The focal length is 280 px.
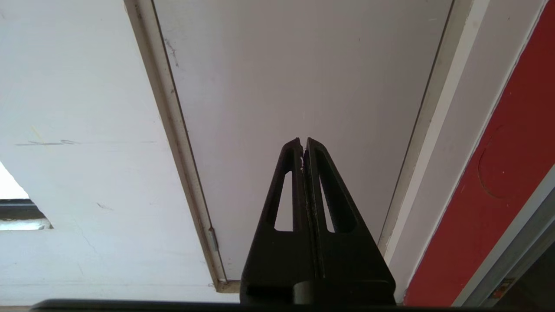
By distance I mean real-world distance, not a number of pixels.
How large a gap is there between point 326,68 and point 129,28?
1.121ft

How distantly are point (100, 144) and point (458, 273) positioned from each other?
855 millimetres

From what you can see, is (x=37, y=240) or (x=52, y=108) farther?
(x=37, y=240)

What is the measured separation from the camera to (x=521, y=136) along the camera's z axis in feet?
1.543

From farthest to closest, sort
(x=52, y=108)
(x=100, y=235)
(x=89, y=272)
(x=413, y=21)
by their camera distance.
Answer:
1. (x=89, y=272)
2. (x=100, y=235)
3. (x=52, y=108)
4. (x=413, y=21)

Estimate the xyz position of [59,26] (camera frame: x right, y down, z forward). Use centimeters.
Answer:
(-35.1, -21.9, 46.7)

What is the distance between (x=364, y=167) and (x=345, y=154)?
6.5cm

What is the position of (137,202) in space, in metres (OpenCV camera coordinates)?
(-0.344, 0.108, 0.719)

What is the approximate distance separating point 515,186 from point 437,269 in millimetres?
360

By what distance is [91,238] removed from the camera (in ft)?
2.684

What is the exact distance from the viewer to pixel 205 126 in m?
0.611

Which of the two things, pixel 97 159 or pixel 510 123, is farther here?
pixel 97 159

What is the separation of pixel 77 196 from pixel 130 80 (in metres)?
0.380

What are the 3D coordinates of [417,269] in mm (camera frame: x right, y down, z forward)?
(440, 335, 861)

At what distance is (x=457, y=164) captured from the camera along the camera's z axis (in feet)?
2.018

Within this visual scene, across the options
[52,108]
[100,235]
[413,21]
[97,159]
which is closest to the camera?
[413,21]

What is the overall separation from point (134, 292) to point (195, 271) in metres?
0.277

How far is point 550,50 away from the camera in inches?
16.54

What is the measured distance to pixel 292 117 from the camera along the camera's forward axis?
593mm

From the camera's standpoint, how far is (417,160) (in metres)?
0.656

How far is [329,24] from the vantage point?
1.585 feet

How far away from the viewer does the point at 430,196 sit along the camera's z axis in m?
0.680

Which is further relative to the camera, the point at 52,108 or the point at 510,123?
the point at 52,108
